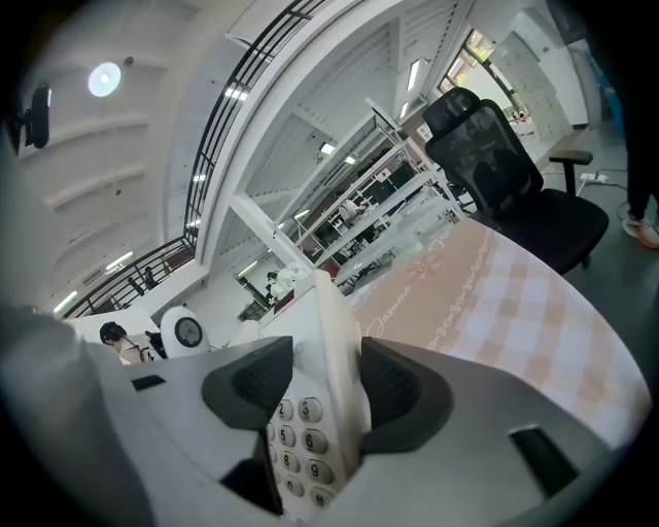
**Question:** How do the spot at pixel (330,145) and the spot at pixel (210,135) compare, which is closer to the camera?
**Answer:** The spot at pixel (210,135)

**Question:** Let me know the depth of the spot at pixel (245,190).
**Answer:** 2.55 metres

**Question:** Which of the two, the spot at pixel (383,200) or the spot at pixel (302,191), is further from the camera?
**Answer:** The spot at pixel (383,200)

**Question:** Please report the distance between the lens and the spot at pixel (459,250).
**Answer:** 0.31 metres

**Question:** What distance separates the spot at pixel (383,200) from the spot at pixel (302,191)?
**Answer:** 1.17 metres

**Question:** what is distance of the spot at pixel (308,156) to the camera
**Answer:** 3.15 metres

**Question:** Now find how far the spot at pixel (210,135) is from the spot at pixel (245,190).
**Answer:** 1.19 metres

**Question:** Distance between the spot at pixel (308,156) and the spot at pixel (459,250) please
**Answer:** 3.76 metres

